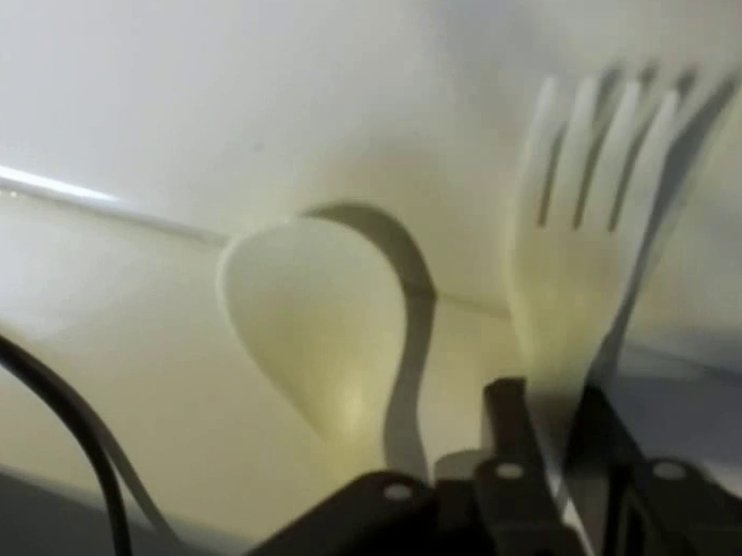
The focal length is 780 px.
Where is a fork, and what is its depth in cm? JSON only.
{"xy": [578, 219], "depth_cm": 14.5}
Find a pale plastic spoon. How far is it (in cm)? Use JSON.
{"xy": [312, 296], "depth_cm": 15.4}
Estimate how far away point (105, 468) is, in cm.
19.4
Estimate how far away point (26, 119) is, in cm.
14.8
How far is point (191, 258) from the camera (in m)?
0.16
